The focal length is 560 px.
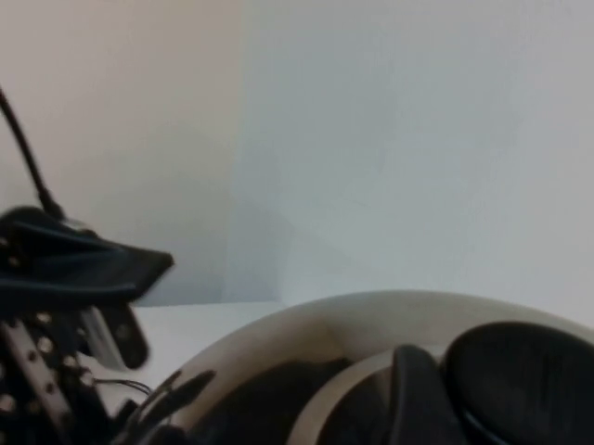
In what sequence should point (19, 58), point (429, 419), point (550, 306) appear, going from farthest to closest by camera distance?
1. point (19, 58)
2. point (550, 306)
3. point (429, 419)

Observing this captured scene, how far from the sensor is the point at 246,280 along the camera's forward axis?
1141mm

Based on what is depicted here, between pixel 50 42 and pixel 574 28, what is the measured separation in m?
0.70

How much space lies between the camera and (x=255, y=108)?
101.1 centimetres

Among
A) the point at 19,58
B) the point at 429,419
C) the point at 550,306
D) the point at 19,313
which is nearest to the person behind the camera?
the point at 429,419

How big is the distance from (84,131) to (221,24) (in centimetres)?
29.6

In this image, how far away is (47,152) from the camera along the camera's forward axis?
896 mm

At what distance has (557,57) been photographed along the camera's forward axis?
560 millimetres

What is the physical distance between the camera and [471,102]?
64.8 centimetres

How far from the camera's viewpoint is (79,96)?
2.935 ft

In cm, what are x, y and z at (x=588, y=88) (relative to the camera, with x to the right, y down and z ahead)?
(27.9, -13.9, 53.9)

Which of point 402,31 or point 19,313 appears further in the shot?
point 402,31

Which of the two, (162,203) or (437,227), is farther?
(162,203)

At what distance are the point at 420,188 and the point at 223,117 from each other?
0.46 metres

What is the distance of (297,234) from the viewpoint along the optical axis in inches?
38.29

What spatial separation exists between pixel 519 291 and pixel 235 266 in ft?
2.15

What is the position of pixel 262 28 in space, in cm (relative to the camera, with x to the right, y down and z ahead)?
(-5.6, -35.0, 95.8)

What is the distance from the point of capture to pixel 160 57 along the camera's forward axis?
94.1cm

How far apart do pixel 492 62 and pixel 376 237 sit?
0.959ft

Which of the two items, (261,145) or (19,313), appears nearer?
(19,313)

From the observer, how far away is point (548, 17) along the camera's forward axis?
56.3 centimetres

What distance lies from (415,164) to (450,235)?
0.341ft

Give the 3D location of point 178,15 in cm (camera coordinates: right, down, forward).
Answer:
(-19.1, -36.1, 93.2)
